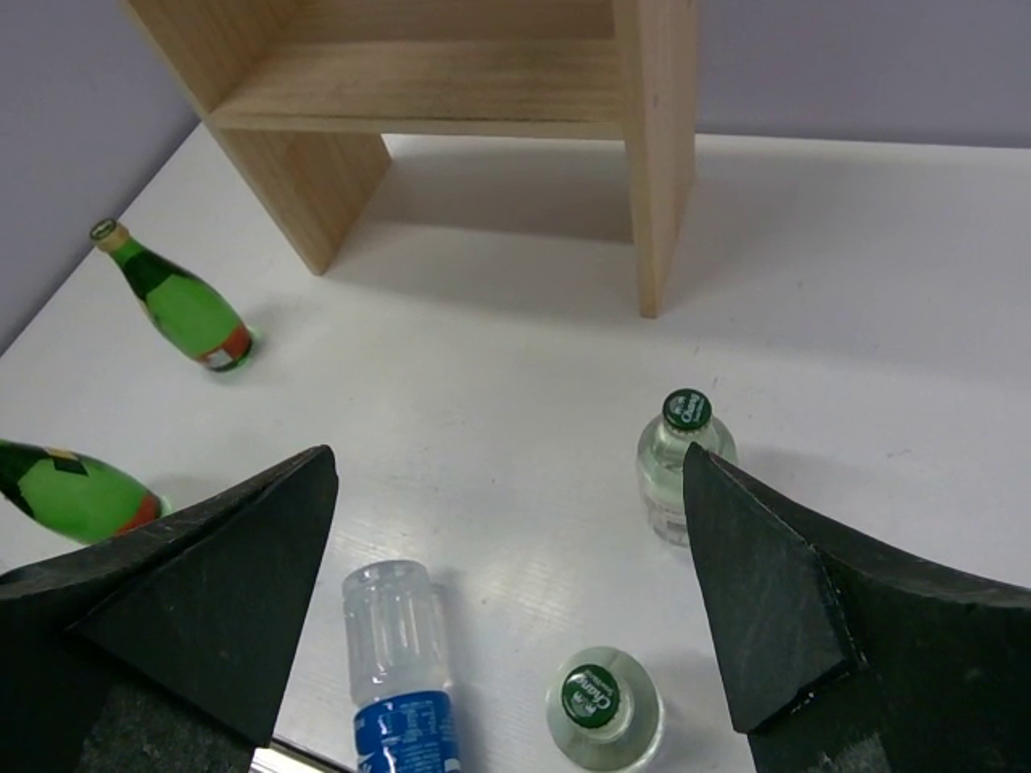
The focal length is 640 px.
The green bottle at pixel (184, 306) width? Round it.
5cm
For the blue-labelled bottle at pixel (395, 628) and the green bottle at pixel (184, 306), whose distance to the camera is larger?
the green bottle
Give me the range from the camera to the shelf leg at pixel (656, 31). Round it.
41cm
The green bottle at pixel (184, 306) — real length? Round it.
19cm
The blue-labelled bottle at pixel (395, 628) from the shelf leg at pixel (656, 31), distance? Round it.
44cm
